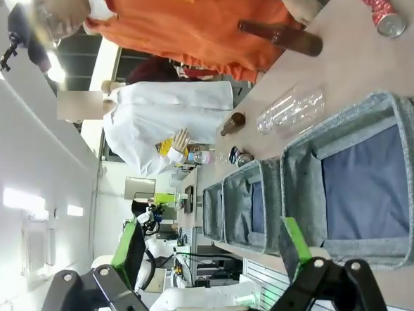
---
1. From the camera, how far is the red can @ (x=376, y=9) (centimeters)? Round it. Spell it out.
Twenty-eight centimetres
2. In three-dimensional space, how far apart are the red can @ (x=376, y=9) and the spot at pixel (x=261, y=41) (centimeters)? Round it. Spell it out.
Forty-three centimetres
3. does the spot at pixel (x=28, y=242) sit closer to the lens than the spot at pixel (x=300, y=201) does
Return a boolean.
False
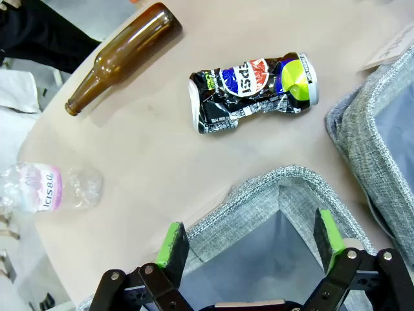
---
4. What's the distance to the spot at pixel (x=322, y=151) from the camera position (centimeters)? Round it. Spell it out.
Twenty-two centimetres
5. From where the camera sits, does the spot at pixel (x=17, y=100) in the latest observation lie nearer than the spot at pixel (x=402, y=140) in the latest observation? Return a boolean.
False
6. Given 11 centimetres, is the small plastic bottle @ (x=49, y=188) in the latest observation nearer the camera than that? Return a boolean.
False
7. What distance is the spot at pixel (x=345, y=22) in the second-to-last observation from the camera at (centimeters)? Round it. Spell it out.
Forty-one centimetres
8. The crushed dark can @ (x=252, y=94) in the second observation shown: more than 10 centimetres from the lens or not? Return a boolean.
True
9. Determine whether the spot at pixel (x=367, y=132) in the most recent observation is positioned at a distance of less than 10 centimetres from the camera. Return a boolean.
False
